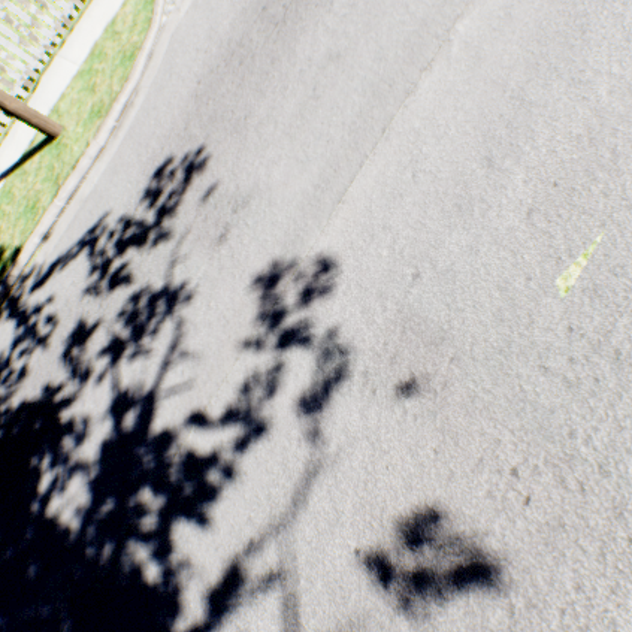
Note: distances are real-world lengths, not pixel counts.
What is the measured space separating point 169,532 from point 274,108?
13.5 ft

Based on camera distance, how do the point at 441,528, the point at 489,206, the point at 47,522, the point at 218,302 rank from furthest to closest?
the point at 47,522, the point at 218,302, the point at 489,206, the point at 441,528

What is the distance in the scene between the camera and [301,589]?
3353 mm

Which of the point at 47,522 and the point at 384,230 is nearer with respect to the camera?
the point at 384,230

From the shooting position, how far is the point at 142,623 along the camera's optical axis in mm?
4055

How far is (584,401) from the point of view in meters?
2.64

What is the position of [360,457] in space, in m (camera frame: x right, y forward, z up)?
(0.32, 3.35, -0.97)

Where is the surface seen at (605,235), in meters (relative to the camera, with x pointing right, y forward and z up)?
(1.80, 2.78, 0.50)

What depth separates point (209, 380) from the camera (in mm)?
4383

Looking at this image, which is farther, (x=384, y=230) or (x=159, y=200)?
(x=159, y=200)

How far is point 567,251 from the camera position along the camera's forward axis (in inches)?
114

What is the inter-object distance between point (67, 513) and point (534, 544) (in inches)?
170

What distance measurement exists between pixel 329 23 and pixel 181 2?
3.27 m

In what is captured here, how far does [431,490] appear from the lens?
3.02 metres

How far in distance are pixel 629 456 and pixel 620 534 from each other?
0.39m

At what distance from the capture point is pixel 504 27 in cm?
359

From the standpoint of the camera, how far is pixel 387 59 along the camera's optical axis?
421 cm

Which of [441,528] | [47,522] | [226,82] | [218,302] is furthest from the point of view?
[226,82]

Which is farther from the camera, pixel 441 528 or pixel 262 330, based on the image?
pixel 262 330

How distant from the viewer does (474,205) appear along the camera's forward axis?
132 inches

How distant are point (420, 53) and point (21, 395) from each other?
19.3 ft

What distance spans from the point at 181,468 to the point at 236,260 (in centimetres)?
189

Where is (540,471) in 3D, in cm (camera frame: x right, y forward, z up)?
(128, 269, -88)
